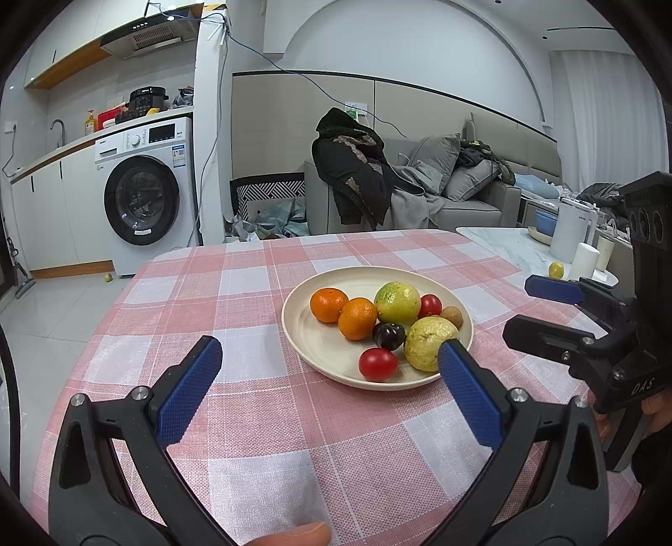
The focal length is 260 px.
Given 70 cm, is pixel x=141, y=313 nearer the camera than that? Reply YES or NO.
YES

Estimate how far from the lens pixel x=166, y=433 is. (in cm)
5.6 cm

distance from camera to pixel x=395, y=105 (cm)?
205.9 cm

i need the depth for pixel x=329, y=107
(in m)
2.011 m

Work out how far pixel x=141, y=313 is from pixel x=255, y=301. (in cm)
19.1 cm

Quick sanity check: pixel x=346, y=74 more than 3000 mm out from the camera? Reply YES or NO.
NO

